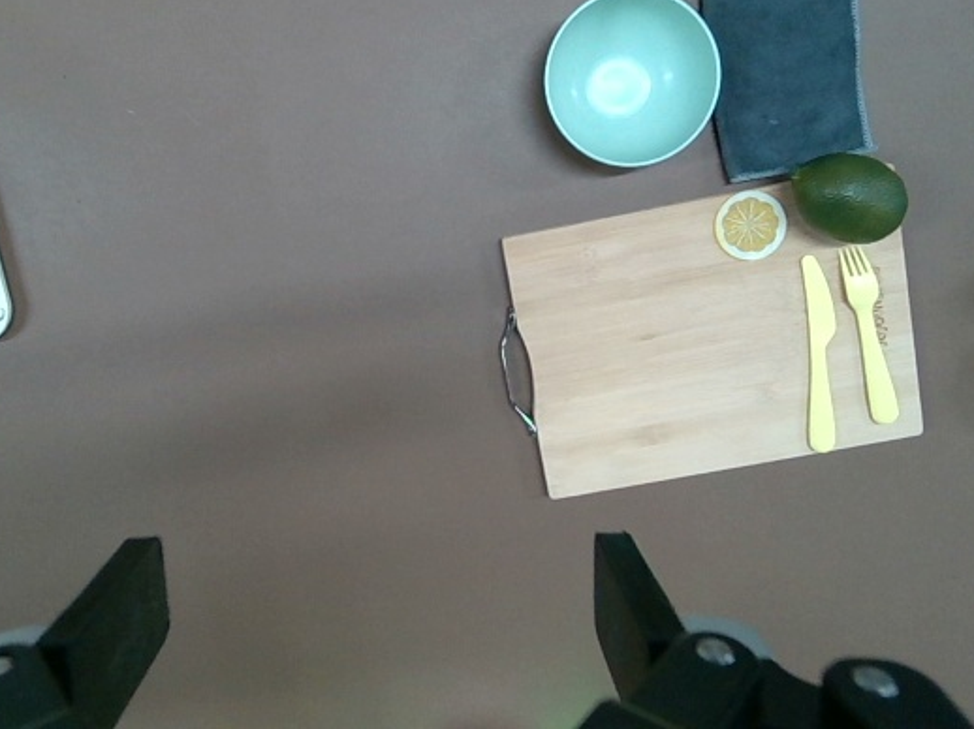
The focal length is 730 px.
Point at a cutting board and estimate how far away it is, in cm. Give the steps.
Location: (666, 344)
Opposite edges: (530, 365), (906, 299)
Span in pixels = sqrt((906 - 530)^2 + (365 - 299)^2) = 382 px
Physical span: about 32.3 cm
Distance = focal length * physical span / span in pixels = 730 * 32.3 / 382 = 61.7 cm
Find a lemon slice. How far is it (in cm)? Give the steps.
Location: (751, 220)
Opposite edges: (735, 257), (766, 194)
Span in pixels = sqrt((766 - 735)^2 + (257 - 194)^2) = 70 px
Physical span: about 5.7 cm
Distance = focal length * physical span / span in pixels = 730 * 5.7 / 70 = 59.4 cm
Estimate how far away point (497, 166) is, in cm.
61.3
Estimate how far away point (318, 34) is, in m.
0.603
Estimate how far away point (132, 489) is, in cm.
66.4
